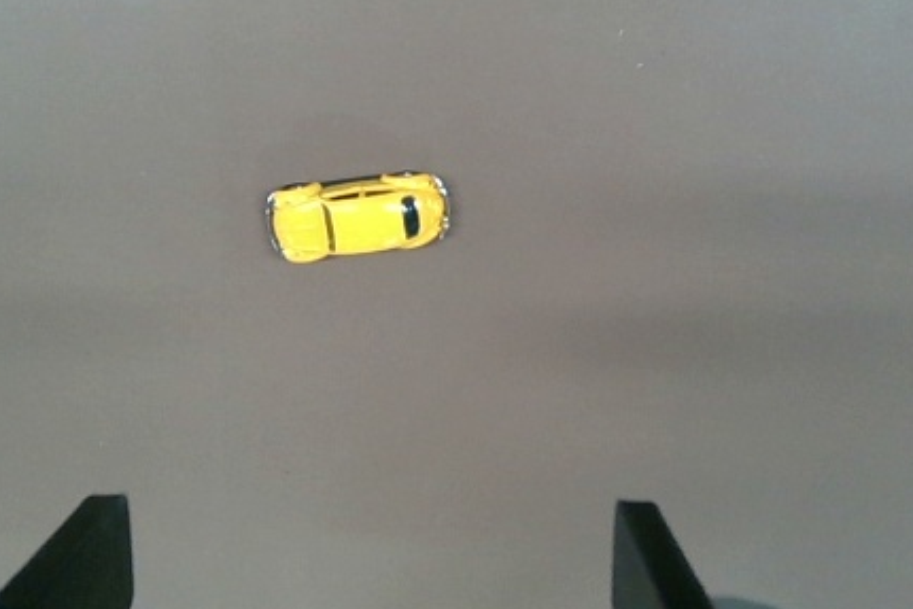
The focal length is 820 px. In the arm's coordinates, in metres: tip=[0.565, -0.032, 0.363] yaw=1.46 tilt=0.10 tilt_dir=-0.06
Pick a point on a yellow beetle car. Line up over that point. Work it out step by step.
Yellow beetle car: at (379, 211)
Spot straight below the gripper: (407, 198)
Offset right in the picture ≈ -0.016 m
Offset up in the picture ≈ -0.007 m
Picture right, in the arm's axes = (cos(yaw), sin(yaw)) = (cos(1.46), sin(1.46)) = (0.111, 0.994)
Picture up, in the arm's axes = (-sin(yaw), cos(yaw)) = (-0.994, 0.111)
Move = offset right × picture right + offset up × picture up = -0.016 × (0.111, 0.994) + (-0.007) × (-0.994, 0.111) = (0.005, -0.017) m
Target = tip + move = (0.565, -0.032) + (0.005, -0.017) = (0.570, -0.049) m
Distance to move = √(0.005² + (-0.017)²) = 0.018 m
Lined up already (within 0.02 m)? 0.018 < 0.02, so yes
